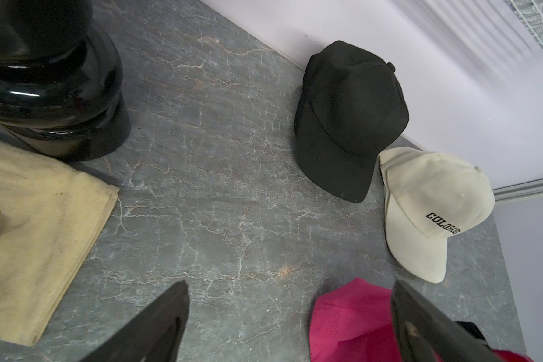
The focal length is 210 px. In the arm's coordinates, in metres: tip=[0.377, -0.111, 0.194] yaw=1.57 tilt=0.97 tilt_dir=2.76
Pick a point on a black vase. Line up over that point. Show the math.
Black vase: at (56, 65)
Going straight down, the gripper lands at: (212, 279)
Error right in the picture ≈ -0.142 m
Error up in the picture ≈ 0.131 m
Picture right, in the arm's axes = (cos(yaw), sin(yaw)) = (cos(1.57), sin(1.57)) = (0.001, 1.000)
Picture up, in the arm's axes = (-sin(yaw), cos(yaw)) = (-1.000, 0.001)
Move = error right × picture right + error up × picture up = -0.142 × (0.001, 1.000) + 0.131 × (-1.000, 0.001) = (-0.131, -0.142) m
New position = tip + move = (0.377, -0.111) + (-0.131, -0.142) = (0.246, -0.253) m
Distance to move = √((-0.131)² + (-0.142)²) = 0.193 m
Lined up already (within 0.02 m)? 0.193 ≥ 0.02, so no
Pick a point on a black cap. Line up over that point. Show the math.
Black cap: at (352, 112)
Going straight down, the gripper lands at: (212, 279)
Error right in the picture ≈ 0.154 m
Error up in the picture ≈ 0.210 m
Picture right, in the arm's axes = (cos(yaw), sin(yaw)) = (cos(1.57), sin(1.57)) = (0.001, 1.000)
Picture up, in the arm's axes = (-sin(yaw), cos(yaw)) = (-1.000, 0.001)
Move = error right × picture right + error up × picture up = 0.154 × (0.001, 1.000) + 0.210 × (-1.000, 0.001) = (-0.210, 0.154) m
New position = tip + move = (0.377, -0.111) + (-0.210, 0.154) = (0.167, 0.043) m
Distance to move = √((-0.210)² + 0.154²) = 0.260 m
Lined up already (within 0.02 m)? 0.260 ≥ 0.02, so no
